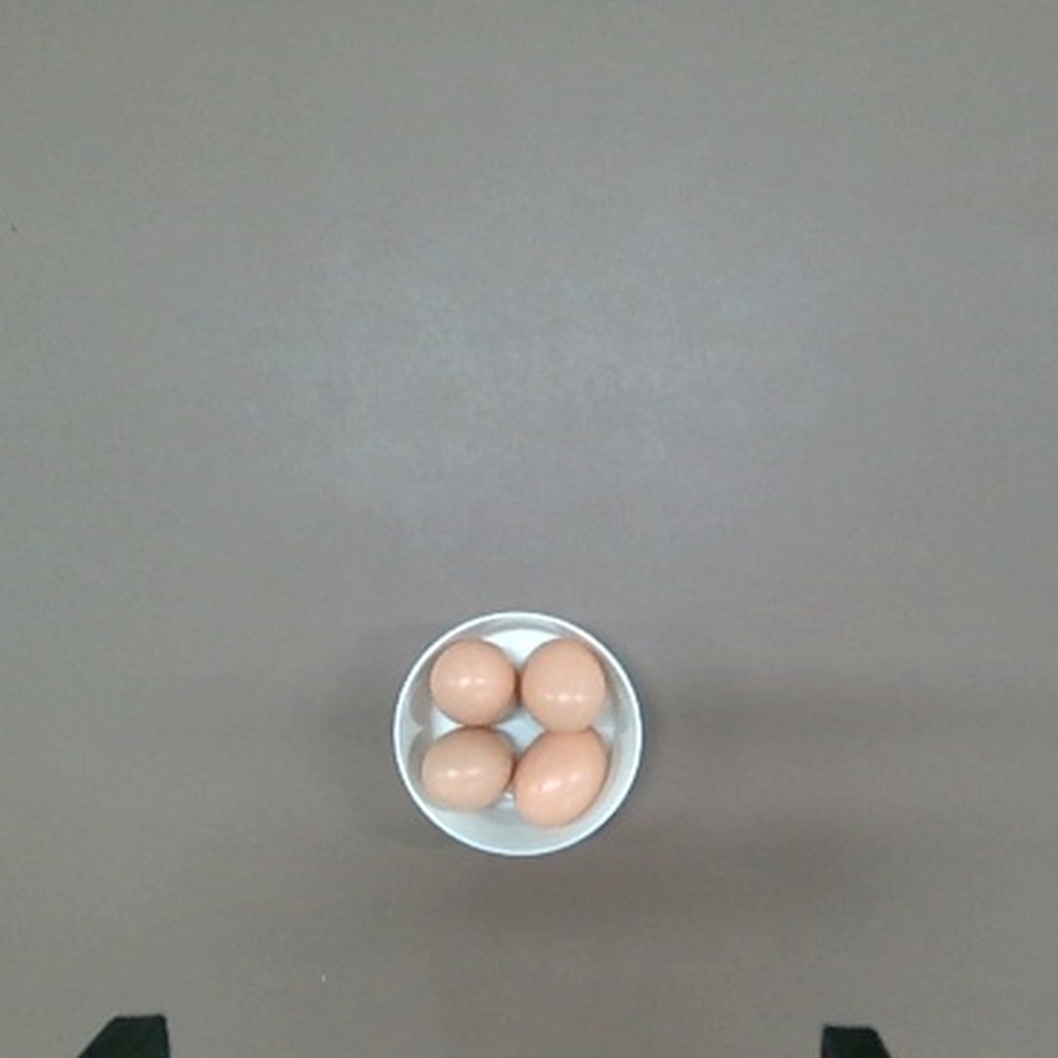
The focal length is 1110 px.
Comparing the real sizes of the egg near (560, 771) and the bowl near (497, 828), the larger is the bowl.
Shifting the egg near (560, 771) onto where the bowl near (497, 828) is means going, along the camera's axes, 3.1cm left, 3.0cm down and 1.5cm forward.
